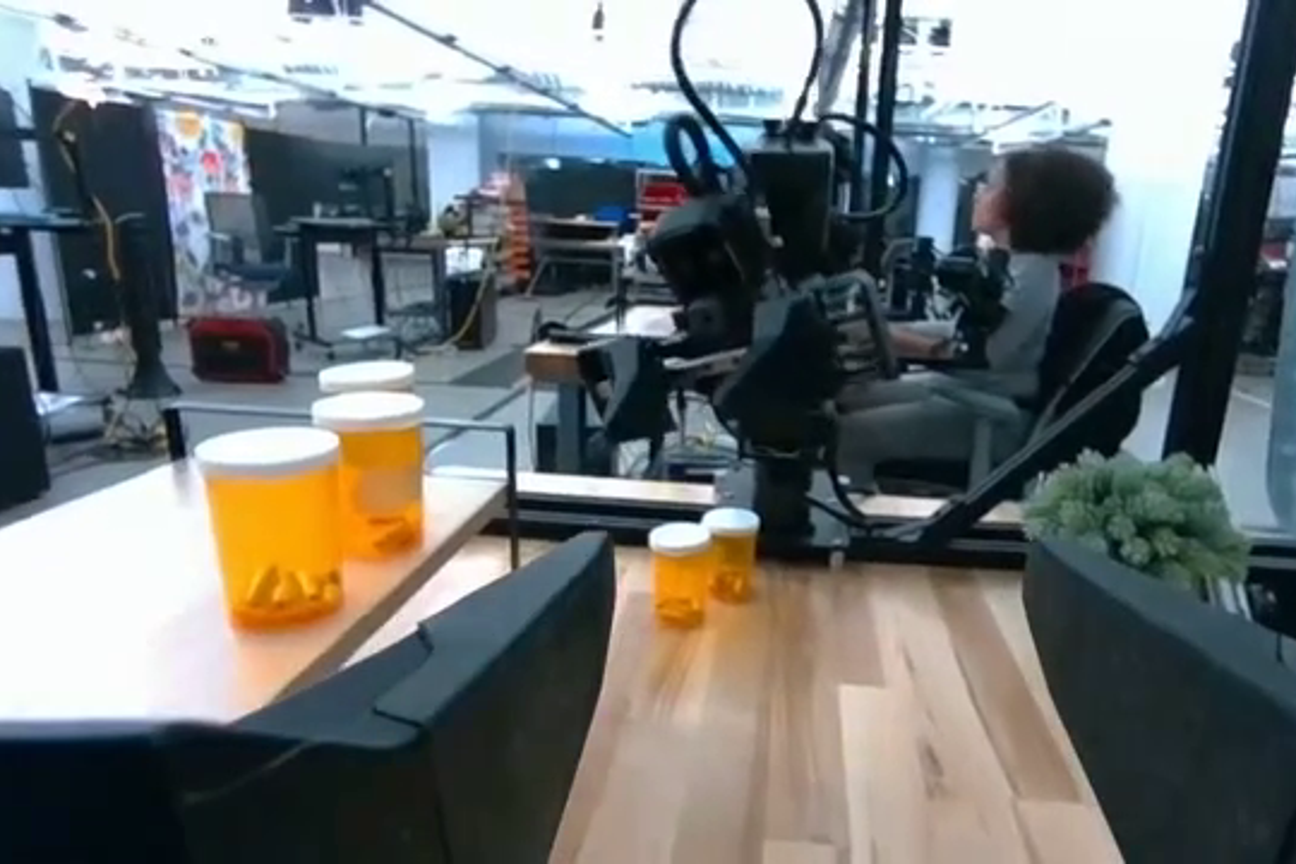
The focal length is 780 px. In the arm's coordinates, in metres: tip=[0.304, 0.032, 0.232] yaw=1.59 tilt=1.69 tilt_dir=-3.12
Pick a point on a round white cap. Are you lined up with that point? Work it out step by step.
Round white cap: pixel (380, 373)
Going straight down, the gripper lands: below the picture
Error right in the picture ≈ -0.206 m
Error up in the picture ≈ 0.286 m
Picture right, in the arm's axes = (cos(yaw), sin(yaw)) = (cos(1.59), sin(1.59)) = (-0.019, 1.000)
Picture up, in the arm's axes = (-sin(yaw), cos(yaw)) = (-1.000, -0.019)
Move = error right × picture right + error up × picture up = -0.206 × (-0.019, 1.000) + 0.286 × (-1.000, -0.019) = (-0.282, -0.211) m
Target = tip + move = (0.304, 0.032) + (-0.282, -0.211) = (0.022, -0.179) m
Length of the move = √((-0.282)² + (-0.211)²) = 0.352 m
Lined up (within 0.02 m)? 0.352 ≥ 0.02, so no
